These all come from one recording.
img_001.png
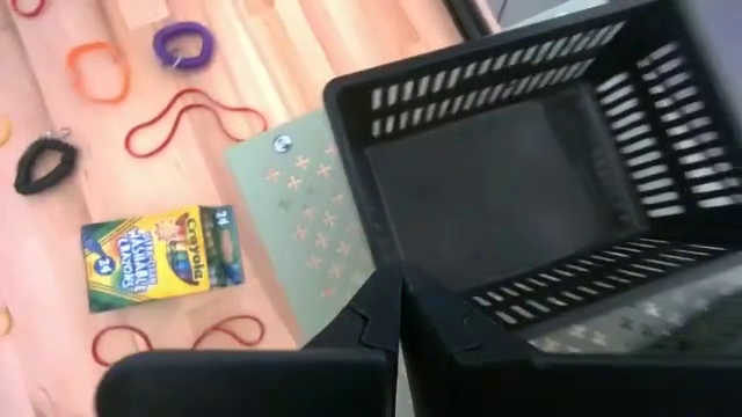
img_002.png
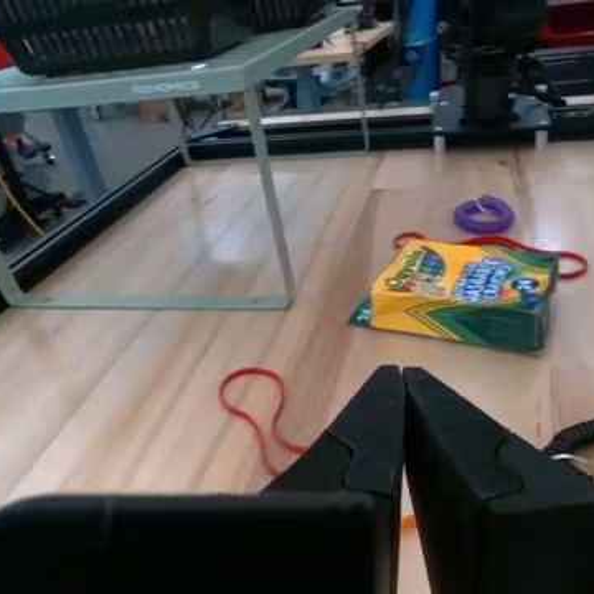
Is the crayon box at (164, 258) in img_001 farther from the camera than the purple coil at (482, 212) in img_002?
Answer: no
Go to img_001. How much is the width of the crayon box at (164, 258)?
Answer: 2.7 in
